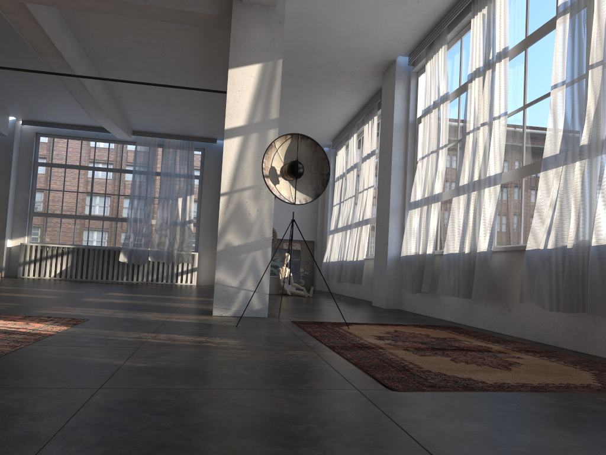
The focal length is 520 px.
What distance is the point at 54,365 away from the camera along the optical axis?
101 inches

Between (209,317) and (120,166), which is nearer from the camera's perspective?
(209,317)

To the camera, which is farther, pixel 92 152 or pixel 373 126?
pixel 92 152

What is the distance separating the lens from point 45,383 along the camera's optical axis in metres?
2.20

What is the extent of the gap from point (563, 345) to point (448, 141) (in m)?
3.54

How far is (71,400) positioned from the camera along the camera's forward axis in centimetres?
196

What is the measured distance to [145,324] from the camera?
4.48m

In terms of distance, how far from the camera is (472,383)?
2.62m

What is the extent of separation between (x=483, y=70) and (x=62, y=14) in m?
5.85

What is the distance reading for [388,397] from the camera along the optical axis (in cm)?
225

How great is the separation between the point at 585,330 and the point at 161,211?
462 inches

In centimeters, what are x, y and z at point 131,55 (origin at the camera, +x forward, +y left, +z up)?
(877, 324, 307)

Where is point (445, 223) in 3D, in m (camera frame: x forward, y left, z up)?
(6.98, -1.61, 0.20)

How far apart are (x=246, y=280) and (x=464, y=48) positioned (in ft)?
13.4

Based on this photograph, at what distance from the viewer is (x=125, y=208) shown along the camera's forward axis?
45.7 feet

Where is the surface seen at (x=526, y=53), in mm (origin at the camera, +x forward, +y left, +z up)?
(5317, -2044, 1885)

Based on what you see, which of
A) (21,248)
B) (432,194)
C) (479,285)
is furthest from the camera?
(21,248)

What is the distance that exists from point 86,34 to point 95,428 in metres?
7.98

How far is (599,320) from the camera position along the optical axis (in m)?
3.93

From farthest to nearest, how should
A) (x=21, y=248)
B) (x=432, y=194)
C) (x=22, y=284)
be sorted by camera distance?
(x=21, y=248) → (x=22, y=284) → (x=432, y=194)

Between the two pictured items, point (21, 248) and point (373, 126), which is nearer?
point (373, 126)

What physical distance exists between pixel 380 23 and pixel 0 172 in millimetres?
10678

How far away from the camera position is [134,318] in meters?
4.91
